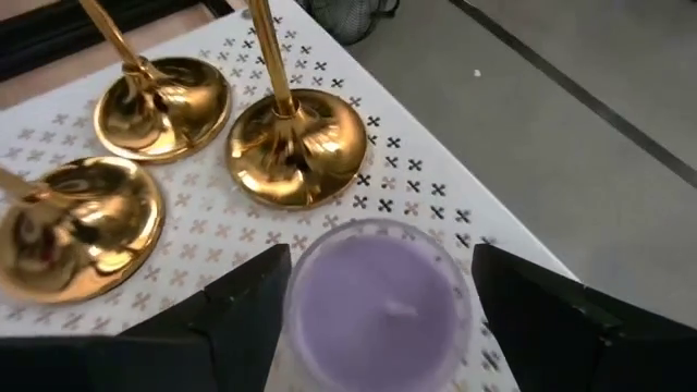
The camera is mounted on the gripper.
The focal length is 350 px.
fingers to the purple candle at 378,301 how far 1.3 centimetres
